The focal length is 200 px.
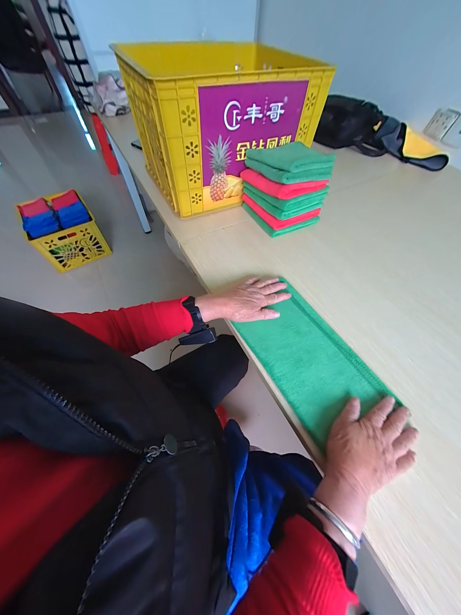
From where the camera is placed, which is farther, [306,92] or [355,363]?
[306,92]

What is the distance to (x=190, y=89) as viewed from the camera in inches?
16.40

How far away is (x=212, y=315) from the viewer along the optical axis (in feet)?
1.236

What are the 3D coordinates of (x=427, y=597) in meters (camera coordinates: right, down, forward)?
(0.228, 0.336, 0.234)

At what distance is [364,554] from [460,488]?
902 mm

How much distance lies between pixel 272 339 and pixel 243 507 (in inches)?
11.89

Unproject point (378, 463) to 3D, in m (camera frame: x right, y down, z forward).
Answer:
(0.197, 0.206, 0.269)

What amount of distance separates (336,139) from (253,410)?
61.15 inches

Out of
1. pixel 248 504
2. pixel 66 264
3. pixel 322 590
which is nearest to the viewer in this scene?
pixel 322 590

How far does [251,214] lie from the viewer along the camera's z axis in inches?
24.52

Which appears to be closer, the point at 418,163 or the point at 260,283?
the point at 260,283

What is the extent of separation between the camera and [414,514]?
0.273m

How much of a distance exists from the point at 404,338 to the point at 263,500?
426mm

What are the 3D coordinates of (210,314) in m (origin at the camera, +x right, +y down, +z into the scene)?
(-0.036, 0.012, 0.374)

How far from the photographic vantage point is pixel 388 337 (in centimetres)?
43.0

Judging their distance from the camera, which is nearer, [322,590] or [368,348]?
[322,590]

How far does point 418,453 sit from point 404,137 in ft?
4.497

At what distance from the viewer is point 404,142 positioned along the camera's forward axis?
0.982 metres

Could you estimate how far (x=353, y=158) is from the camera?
0.982 metres

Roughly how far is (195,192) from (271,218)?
22.5cm

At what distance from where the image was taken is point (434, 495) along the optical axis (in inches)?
11.24

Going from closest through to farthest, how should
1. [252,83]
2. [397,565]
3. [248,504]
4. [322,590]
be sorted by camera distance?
[322,590], [397,565], [248,504], [252,83]

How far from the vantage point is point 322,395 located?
0.336 meters
